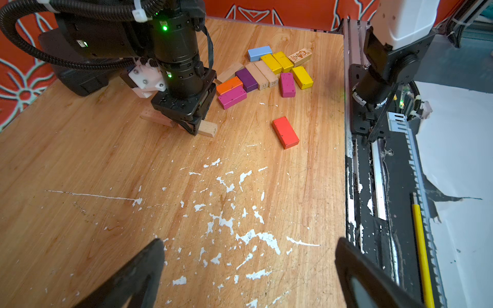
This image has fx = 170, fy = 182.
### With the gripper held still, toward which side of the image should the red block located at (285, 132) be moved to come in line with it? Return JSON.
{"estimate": "left"}

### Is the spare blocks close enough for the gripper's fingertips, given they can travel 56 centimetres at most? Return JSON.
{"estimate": true}

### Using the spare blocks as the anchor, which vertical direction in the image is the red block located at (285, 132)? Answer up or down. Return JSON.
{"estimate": "down"}

